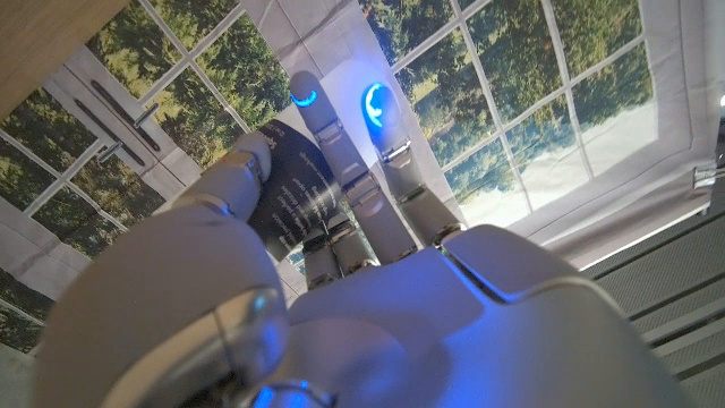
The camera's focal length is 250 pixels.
The surface at (549, 93) is how far from the camera? Answer: The surface at (549, 93) has a depth from the camera of 46.8 centimeters.
how much deeper in the frame is the surface at (83, 252) than the surface at (91, 49) Answer: Taking the surface at (91, 49) as the reference, the surface at (83, 252) is farther away by 14.2 centimeters.
In the actual world, the surface at (91, 49) is how far from the surface at (83, 252)? Answer: The distance of the surface at (91, 49) from the surface at (83, 252) is about 37.6 centimeters.
Please tell me the depth of the surface at (499, 23) as seen from the camera. Answer: The range from the camera to the surface at (499, 23) is 42.2 centimeters.
how far away is the surface at (398, 61) from the camera in this shot Answer: The surface at (398, 61) lies at roughly 42.6 centimeters from the camera.
